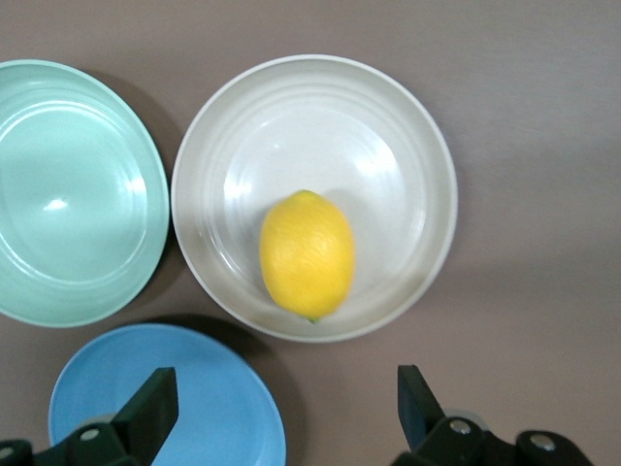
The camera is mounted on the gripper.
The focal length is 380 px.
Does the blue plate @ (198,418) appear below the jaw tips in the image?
Yes.
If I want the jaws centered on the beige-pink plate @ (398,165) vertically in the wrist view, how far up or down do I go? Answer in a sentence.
It's 96 mm up.
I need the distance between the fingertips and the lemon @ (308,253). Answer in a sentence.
I estimate 72 mm.
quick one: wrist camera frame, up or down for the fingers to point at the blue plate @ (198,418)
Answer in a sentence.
Nudge it down.
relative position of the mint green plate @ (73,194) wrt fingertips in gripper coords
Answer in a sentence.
You'd move 176 mm to the left, 76 mm up and 139 mm forward.
